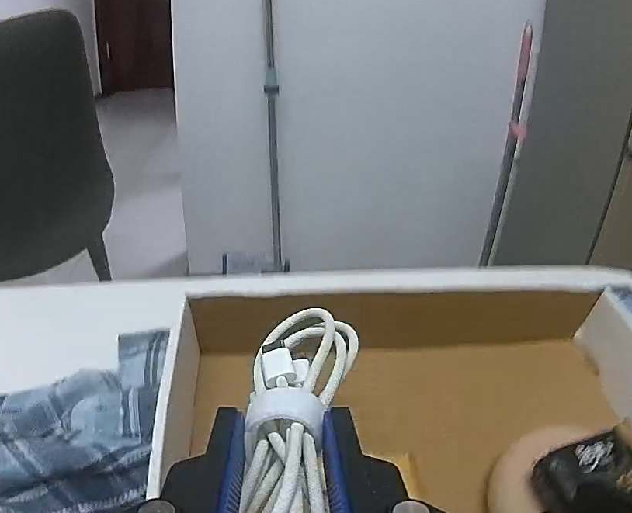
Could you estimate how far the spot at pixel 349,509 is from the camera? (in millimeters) about 77 millimeters
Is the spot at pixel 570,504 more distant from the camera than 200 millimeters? no
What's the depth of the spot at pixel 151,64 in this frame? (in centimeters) about 345.0 centimeters
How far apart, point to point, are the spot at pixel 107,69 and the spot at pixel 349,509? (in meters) about 4.097 meters
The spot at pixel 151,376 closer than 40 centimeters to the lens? yes
